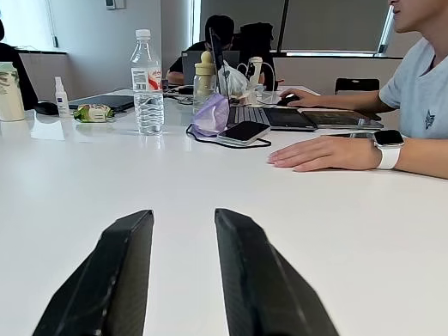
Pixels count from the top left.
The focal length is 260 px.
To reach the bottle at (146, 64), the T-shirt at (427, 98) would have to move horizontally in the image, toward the left.
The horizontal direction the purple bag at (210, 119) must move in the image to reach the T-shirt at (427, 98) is right.
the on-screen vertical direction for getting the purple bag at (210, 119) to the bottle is up
